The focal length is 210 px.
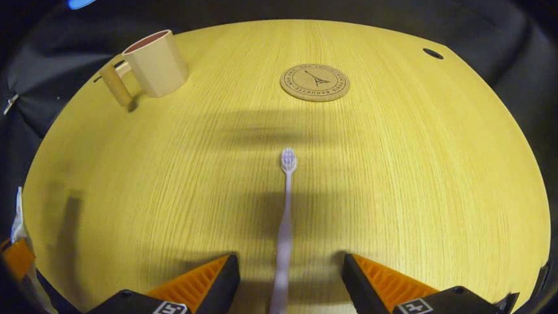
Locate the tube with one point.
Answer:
[19,223]

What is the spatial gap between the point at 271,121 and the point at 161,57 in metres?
0.189

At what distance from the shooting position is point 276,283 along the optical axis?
12.4 cm

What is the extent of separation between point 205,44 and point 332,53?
269mm

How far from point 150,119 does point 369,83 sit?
30.2 centimetres

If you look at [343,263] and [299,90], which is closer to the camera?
[343,263]

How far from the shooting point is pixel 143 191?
0.580 feet

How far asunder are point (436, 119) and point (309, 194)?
0.694 feet

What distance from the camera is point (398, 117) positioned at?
0.214 m

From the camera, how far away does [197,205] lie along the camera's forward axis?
0.166m

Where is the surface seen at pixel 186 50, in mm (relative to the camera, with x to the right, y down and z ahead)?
(-199, -268, 363)

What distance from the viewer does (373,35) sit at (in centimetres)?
37.3

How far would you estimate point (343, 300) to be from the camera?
4.51 inches

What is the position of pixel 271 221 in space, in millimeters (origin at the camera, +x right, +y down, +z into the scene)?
(-6, 58, 156)

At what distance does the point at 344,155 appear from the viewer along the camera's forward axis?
188mm

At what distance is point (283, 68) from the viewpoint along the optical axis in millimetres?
278

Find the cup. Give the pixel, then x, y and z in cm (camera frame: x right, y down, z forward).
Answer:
(152, 66), at (-17.1, -14.3, 21.7)

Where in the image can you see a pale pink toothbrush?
[284, 238]

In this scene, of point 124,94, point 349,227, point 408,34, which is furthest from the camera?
point 408,34

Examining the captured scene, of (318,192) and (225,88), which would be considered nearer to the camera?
(318,192)
